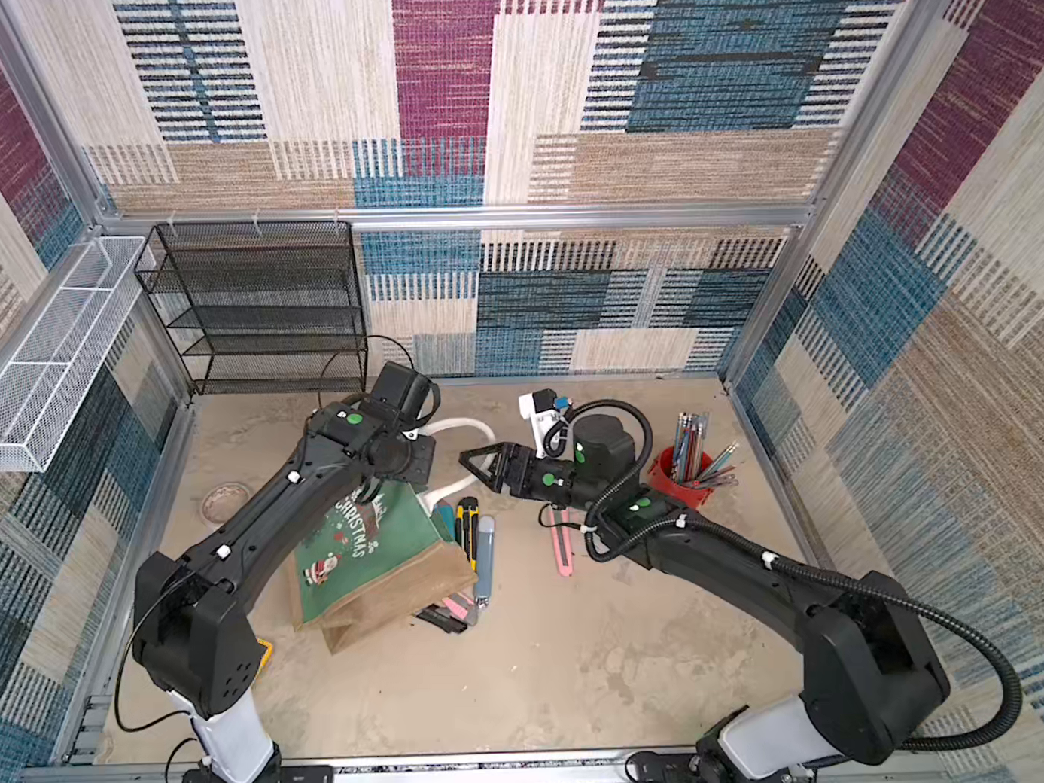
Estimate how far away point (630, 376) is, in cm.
127.9
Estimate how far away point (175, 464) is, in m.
1.130
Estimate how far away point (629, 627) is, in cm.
89.8
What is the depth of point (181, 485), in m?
1.080
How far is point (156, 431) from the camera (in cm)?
116.3
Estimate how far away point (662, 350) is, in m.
1.227
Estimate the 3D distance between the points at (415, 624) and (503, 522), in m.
0.239
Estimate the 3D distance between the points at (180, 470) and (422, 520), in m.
0.585
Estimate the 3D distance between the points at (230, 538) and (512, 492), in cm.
35.5
